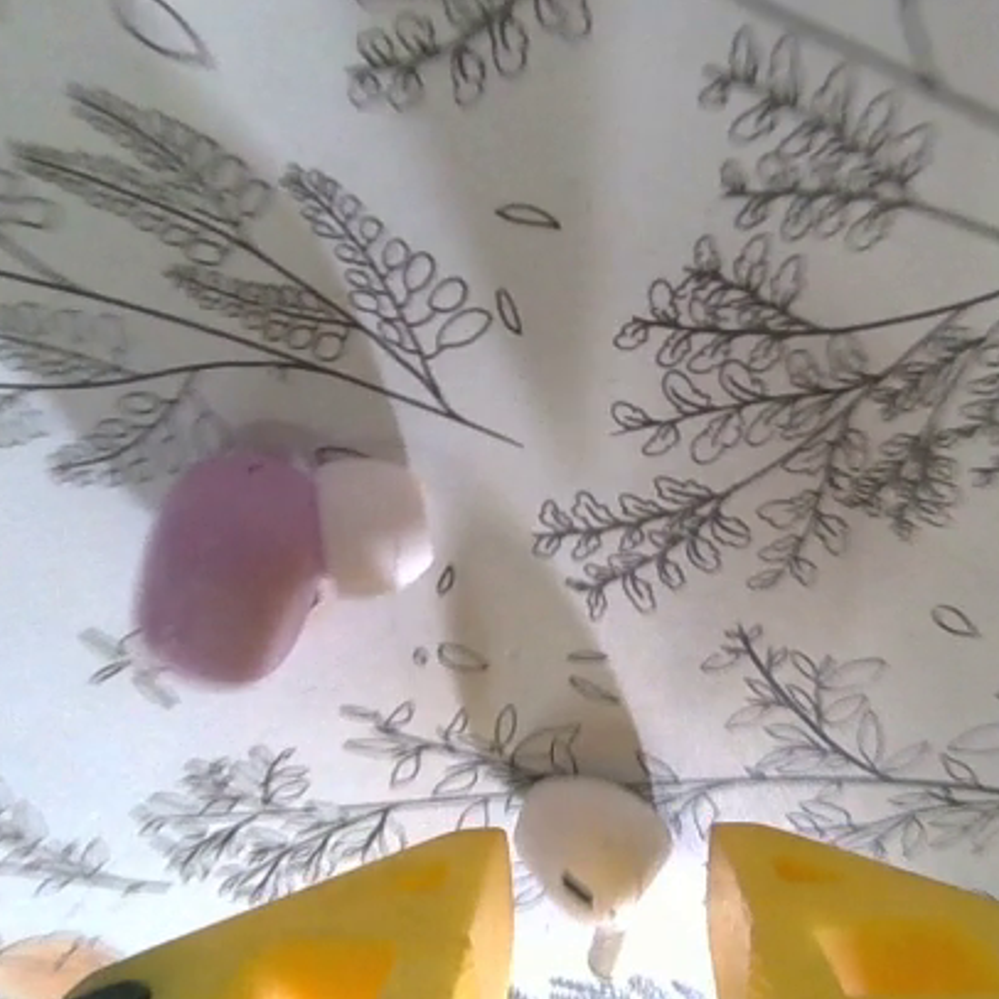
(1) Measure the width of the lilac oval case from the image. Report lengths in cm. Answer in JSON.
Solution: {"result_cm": 1.4}
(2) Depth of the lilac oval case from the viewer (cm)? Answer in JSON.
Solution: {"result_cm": 7.6}
